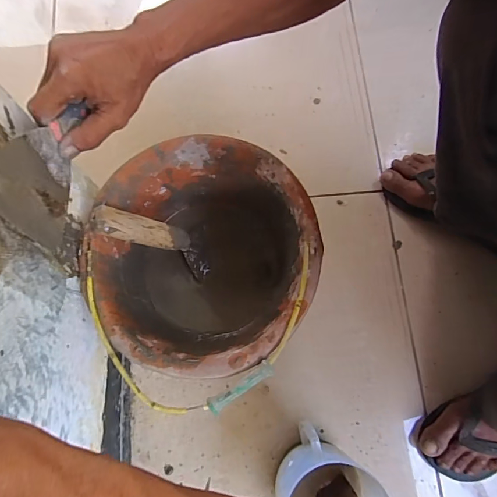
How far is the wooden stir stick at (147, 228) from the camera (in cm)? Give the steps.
Edges: (92, 216), (190, 244)
Actual size ≈ 12.7 cm
Apparent size = √((190 − 92)² + (244 − 216)²) = 102 px
Focal length ≈ 380 px
Distance from the camera = focal length × actual size / apparent size = 380 × 12.7 / 102 = 47.3 cm
